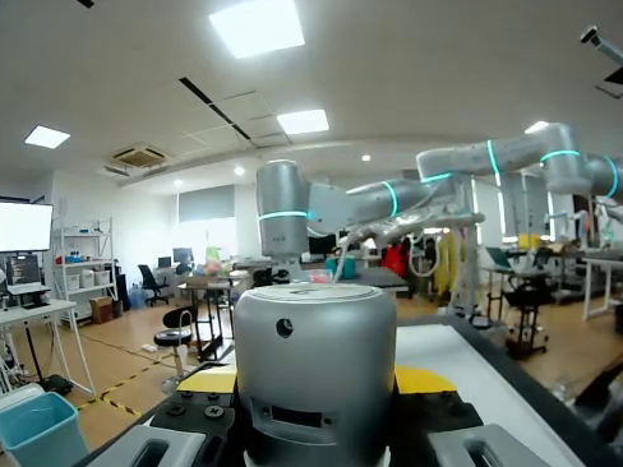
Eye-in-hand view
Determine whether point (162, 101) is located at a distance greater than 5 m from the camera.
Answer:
No
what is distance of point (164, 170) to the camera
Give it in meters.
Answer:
4.32
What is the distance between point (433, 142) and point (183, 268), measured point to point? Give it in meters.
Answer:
4.96
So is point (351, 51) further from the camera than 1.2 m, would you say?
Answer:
Yes
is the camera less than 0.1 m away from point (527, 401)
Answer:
No
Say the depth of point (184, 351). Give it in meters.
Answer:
2.27
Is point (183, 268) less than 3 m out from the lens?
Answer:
No
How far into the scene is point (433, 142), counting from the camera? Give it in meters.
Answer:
3.83
